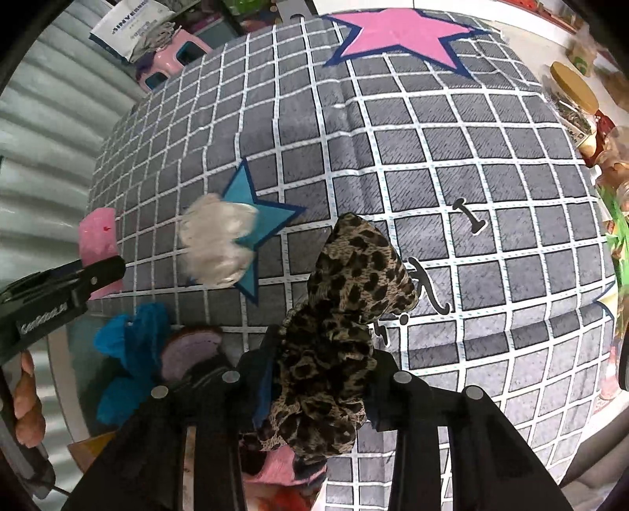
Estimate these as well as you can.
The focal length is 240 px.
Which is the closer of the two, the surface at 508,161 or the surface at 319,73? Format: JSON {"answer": "surface at 508,161"}
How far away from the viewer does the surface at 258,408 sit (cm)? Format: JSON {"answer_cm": 6.8}
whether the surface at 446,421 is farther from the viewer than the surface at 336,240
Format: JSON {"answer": false}
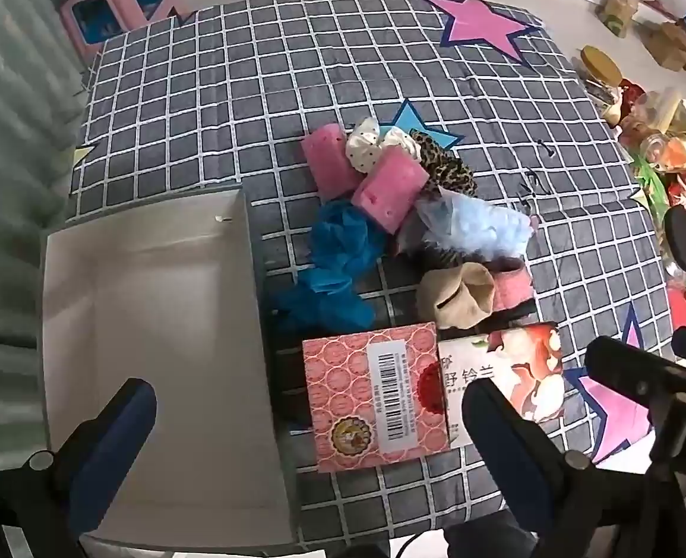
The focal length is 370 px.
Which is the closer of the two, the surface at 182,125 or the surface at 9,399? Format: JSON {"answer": "surface at 182,125"}
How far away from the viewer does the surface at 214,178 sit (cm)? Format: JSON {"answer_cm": 37.5}
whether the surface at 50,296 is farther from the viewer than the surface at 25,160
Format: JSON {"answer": false}
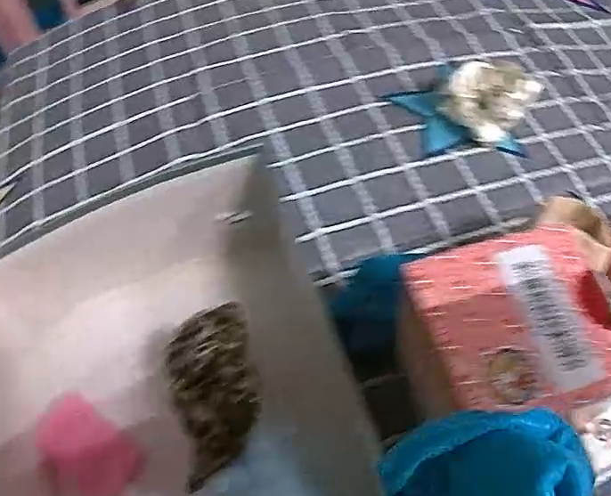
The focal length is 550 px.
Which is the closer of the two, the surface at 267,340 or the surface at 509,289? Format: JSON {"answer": "surface at 509,289"}
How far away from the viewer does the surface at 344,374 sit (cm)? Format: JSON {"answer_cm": 24.9}
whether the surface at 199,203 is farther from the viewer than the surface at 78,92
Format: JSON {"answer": false}
